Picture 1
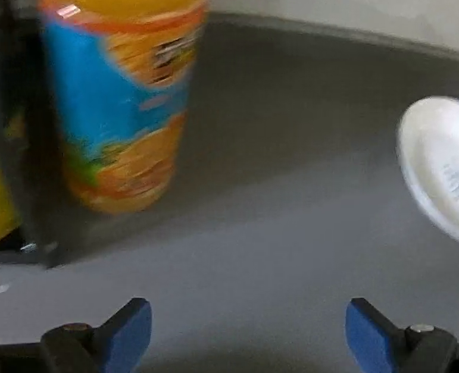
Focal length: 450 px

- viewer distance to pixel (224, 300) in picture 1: 11.5 inches
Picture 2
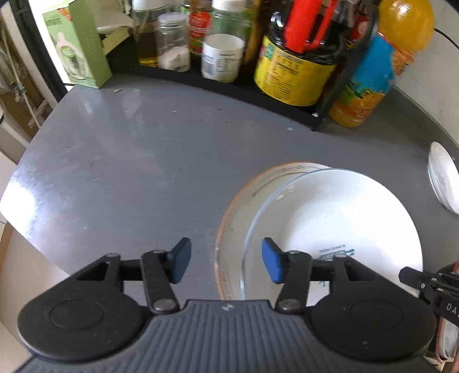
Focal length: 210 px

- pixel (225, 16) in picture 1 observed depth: 14.8 inches
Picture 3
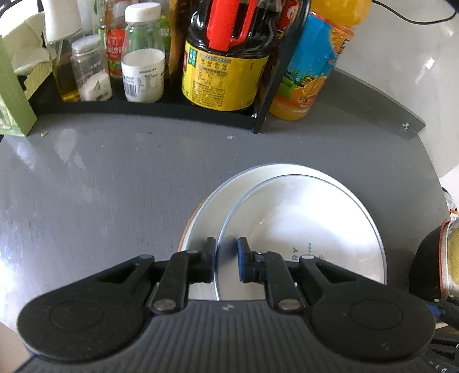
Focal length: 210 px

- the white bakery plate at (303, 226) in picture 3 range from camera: 7.8 inches
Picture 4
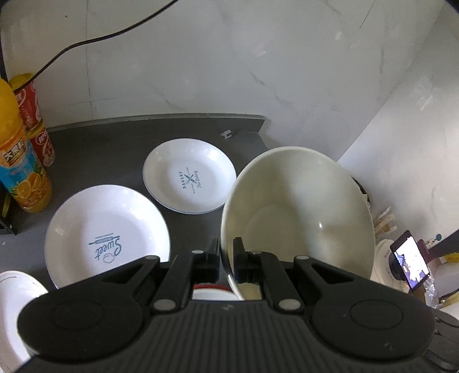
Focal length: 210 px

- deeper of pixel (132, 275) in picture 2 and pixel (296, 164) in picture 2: pixel (296, 164) in picture 2
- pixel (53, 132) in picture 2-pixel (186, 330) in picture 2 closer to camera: pixel (186, 330) in picture 2
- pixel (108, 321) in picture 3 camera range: 1.8 inches
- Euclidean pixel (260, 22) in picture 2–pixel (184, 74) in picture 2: 5.3 inches
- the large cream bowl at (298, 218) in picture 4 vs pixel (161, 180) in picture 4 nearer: the large cream bowl at (298, 218) in picture 4
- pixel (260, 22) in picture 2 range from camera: 8.6 inches
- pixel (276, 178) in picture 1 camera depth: 13.9 inches
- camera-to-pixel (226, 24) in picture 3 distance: 6.1 inches
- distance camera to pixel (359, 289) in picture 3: 2.4 inches
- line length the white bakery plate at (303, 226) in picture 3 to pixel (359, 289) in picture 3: 5.6 inches
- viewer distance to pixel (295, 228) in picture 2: 8.0 inches
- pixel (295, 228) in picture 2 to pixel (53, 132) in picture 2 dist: 14.9 inches
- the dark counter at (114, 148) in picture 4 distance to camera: 15.6 inches
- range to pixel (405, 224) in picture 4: 24.7 inches
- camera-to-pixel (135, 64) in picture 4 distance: 12.2 inches
